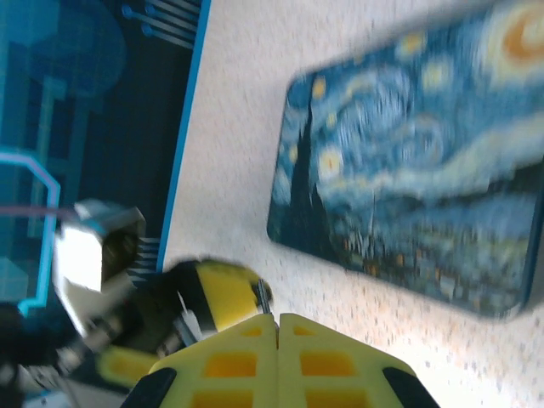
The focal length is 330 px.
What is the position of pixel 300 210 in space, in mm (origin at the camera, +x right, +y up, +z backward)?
(19, -2, -229)

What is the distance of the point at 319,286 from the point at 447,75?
0.701ft

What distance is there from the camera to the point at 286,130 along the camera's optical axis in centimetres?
25.3

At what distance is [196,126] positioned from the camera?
0.617m

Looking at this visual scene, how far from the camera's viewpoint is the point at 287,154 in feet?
0.813

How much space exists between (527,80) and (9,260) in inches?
30.81

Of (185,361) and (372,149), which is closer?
(185,361)

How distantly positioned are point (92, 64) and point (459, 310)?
706 mm

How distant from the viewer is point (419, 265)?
0.502ft

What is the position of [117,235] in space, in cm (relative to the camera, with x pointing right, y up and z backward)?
(-9.4, -1.7, -20.1)

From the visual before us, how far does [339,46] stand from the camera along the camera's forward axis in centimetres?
32.3

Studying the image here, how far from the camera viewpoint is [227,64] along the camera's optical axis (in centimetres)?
53.3

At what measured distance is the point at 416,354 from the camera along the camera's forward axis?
0.227m

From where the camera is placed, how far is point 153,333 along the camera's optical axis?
0.235 metres

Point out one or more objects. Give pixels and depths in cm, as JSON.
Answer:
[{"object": "key", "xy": [264, 299], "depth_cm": 25.5}]

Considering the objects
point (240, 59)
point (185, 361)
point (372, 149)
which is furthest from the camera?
point (240, 59)

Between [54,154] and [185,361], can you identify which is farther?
[54,154]

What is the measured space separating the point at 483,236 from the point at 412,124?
63 millimetres
